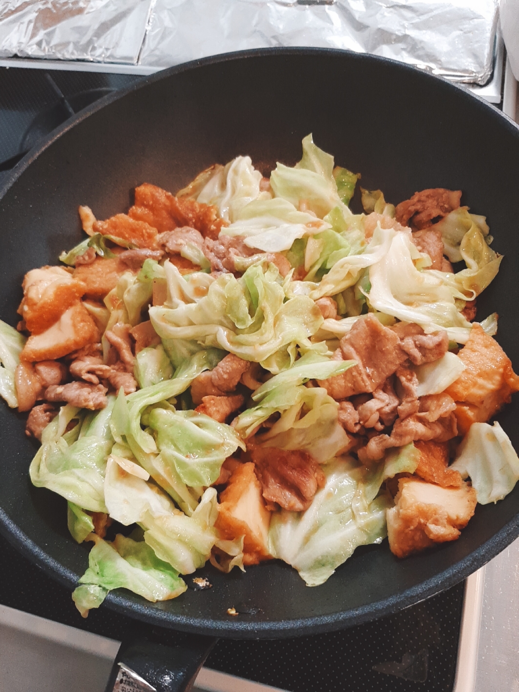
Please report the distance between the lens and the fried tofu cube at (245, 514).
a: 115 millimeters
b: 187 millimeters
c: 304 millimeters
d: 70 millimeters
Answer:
c
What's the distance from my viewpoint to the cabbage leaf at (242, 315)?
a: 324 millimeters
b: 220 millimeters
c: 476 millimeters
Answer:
a
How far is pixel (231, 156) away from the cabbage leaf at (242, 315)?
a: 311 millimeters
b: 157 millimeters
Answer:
b
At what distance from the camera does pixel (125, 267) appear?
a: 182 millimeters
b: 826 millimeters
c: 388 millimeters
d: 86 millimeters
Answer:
c
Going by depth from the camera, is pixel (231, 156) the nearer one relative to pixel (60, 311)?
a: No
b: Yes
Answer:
a
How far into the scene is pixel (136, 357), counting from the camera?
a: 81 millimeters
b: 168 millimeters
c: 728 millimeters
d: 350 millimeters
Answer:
d
